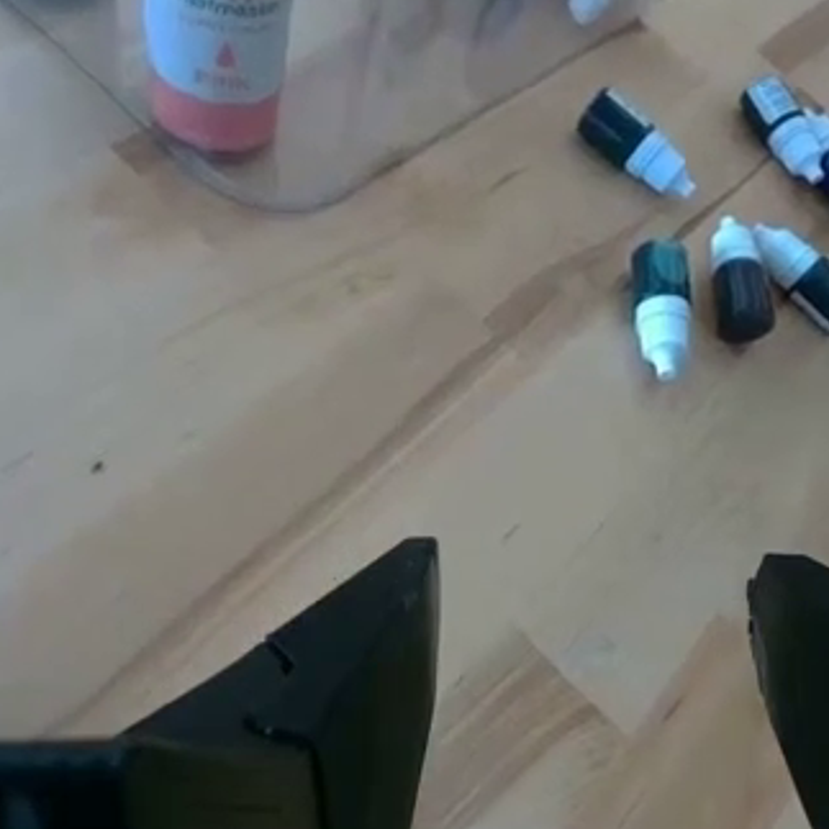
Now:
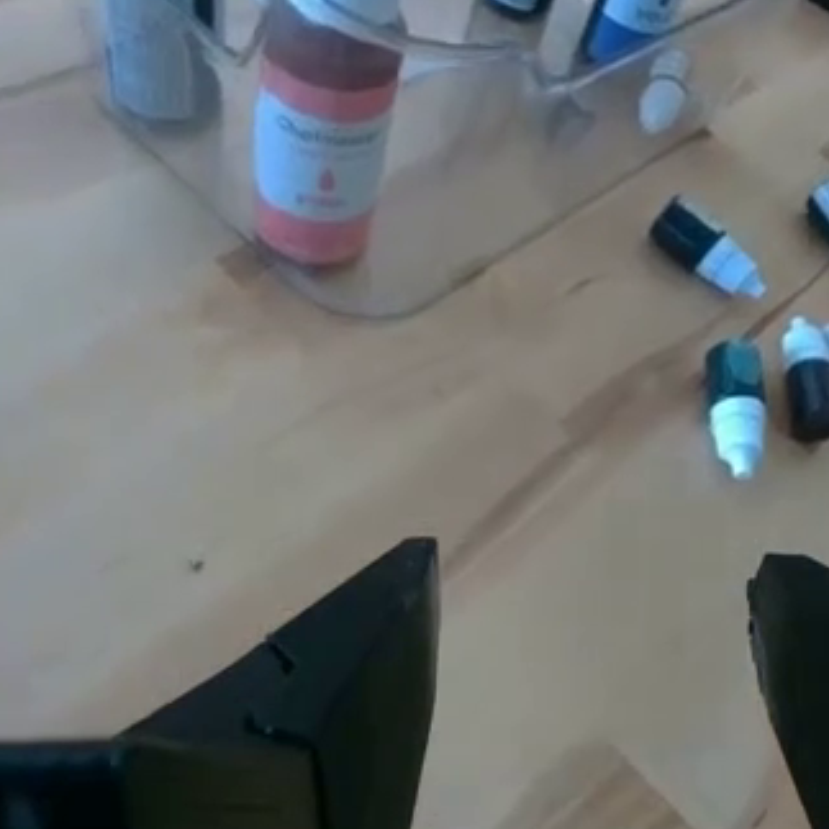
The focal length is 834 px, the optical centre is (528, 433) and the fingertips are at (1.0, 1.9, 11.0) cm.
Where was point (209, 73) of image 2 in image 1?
out of view
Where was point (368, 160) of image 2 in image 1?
[270, 34]
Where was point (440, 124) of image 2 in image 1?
[356, 0]
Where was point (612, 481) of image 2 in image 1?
[535, 379]
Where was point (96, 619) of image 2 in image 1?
out of view
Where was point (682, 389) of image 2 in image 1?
[607, 288]
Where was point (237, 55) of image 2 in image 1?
out of view
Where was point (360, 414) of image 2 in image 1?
[270, 312]
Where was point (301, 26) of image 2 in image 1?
out of view
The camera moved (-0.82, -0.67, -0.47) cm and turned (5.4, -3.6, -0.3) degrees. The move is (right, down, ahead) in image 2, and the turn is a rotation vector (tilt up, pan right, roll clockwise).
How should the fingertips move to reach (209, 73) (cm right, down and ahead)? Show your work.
In image 1: out of view, so can't triangulate
Estimated depth ≈ 26.2 cm
Right of the camera ≈ -10.1 cm
Down from the camera ≈ -11.5 cm
From the fingertips = (right, down, depth) - fingertips = (-10.1, -11.5, 26.2) - (1.0, 1.9, 11.0) = (-11.1, -13.4, 15.2) cm
Between the fingers? no
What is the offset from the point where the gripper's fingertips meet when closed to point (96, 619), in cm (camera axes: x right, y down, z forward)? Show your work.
In image 1: out of view, so can't triangulate
Estimated depth ≈ 19.4 cm
Right of the camera = (x - centre x) * depth / focal length = (96 - 528) * 19.4 / 834 = -10.0 cm
Down from the camera = (y - centre y) * depth / focal length = (619 - 433) * 19.4 / 834 = 4.3 cm
From the fingertips = (right, down, depth) - fingertips = (-10.0, 4.3, 19.4) - (1.0, 1.9, 11.0) = (-11.0, 2.4, 8.4) cm
Between the fingers? no
